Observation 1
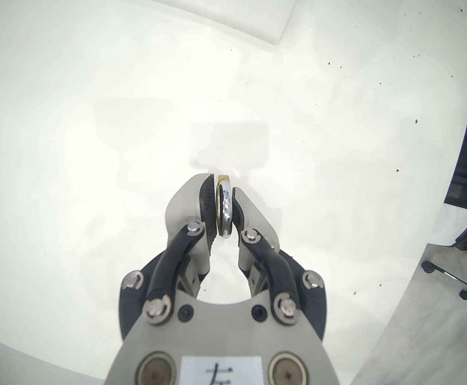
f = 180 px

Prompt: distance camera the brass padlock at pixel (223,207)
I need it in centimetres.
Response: 9.8

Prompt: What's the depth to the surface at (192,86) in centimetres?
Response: 14.6

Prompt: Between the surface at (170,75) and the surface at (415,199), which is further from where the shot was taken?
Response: surface at (415,199)

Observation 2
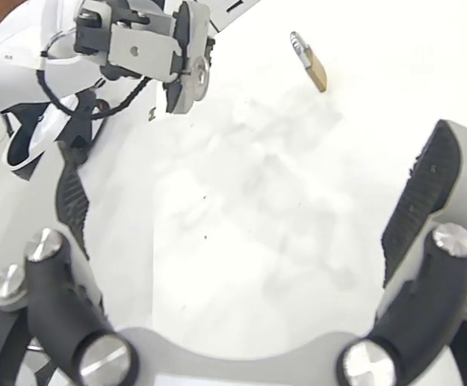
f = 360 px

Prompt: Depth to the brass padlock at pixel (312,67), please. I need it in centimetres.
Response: 34.6

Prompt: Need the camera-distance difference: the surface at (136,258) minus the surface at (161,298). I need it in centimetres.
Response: 144.2

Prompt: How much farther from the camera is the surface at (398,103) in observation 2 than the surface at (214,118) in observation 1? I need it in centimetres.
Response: 14.2

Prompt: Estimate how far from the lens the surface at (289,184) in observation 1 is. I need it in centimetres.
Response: 16.8

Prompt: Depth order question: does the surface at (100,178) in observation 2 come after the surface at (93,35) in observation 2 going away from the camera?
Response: Yes

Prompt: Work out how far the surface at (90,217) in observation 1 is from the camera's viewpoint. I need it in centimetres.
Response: 17.1

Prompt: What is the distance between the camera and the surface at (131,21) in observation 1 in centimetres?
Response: 13.2

